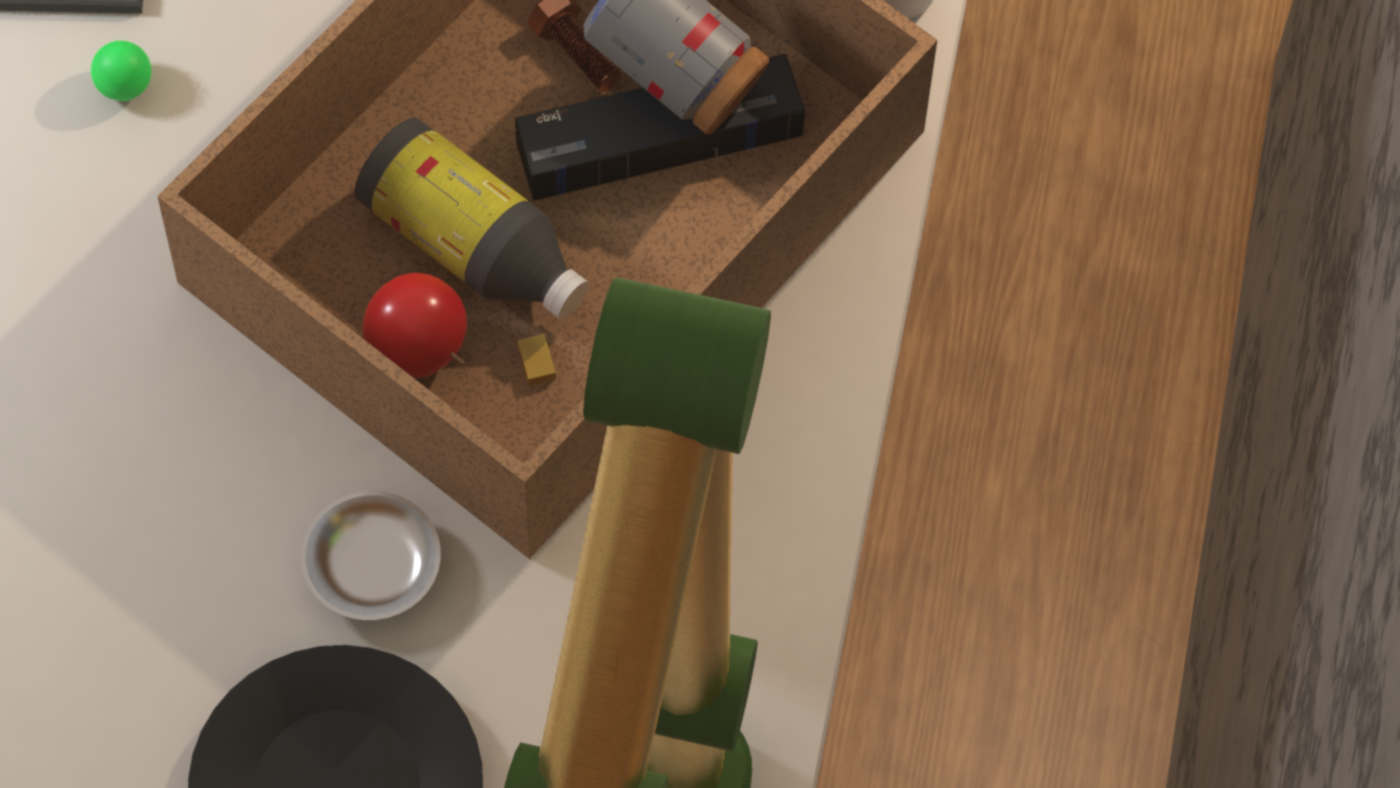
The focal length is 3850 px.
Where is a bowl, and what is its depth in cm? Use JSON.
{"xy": [370, 555], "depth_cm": 241.0}
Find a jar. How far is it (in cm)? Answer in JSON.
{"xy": [679, 54], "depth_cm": 244.6}
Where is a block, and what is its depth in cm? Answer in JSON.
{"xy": [536, 359], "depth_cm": 245.9}
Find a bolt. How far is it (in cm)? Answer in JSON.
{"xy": [573, 40], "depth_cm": 254.3}
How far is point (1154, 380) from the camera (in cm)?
351.4
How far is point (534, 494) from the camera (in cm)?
233.8
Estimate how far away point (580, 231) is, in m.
2.51
